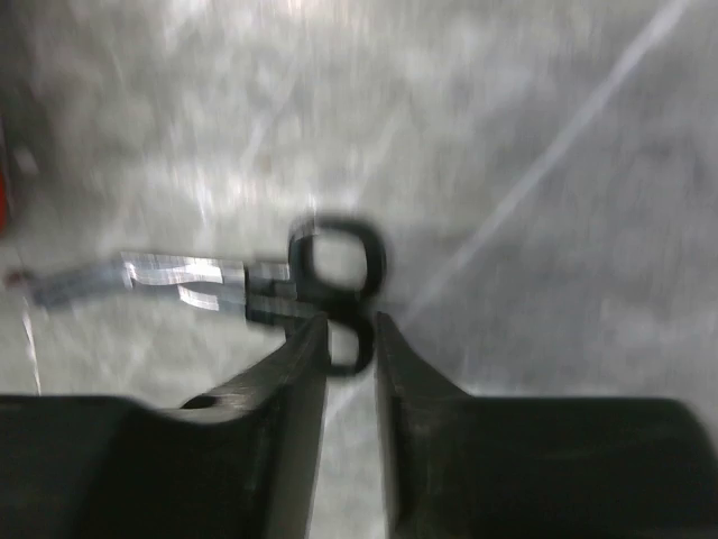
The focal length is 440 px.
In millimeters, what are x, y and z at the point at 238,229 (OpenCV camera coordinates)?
(-44, -13, 150)

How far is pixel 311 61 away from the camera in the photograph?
0.126m

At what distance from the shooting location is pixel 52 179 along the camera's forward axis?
15.2 cm

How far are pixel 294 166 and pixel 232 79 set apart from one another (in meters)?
0.031

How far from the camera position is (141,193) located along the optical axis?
0.149 metres

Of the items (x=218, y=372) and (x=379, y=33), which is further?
(x=218, y=372)

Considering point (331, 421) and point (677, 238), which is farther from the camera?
point (331, 421)

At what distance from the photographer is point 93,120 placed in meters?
0.142

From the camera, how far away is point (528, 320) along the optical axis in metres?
0.149

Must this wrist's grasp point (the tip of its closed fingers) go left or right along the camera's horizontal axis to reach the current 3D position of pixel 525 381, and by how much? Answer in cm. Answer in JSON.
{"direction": "right", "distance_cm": 6.2}

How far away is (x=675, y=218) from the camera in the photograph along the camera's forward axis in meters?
0.129

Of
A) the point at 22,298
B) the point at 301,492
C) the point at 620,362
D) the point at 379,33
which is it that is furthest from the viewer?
the point at 22,298

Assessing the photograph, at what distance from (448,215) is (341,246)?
3.6 cm

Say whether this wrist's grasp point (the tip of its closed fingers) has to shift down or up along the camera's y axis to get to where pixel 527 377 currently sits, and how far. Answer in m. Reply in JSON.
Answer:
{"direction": "down", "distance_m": 0.021}

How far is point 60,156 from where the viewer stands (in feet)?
0.486

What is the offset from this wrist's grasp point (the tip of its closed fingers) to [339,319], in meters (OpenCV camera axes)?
(-0.005, 0.000, 0.009)

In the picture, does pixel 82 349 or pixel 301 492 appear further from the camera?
pixel 82 349

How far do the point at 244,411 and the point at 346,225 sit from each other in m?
0.086

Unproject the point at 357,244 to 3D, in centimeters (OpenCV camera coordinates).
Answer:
(-0.3, -0.8, 14.6)

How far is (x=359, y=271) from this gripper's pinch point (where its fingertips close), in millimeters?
17

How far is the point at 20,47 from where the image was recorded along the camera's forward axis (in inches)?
5.33

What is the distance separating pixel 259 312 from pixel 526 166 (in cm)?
10.3

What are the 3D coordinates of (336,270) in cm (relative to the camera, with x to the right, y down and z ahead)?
(-1.1, 0.1, 15.1)

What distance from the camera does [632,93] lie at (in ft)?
0.388

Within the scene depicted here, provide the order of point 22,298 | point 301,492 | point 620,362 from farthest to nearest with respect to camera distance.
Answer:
point 22,298 → point 620,362 → point 301,492
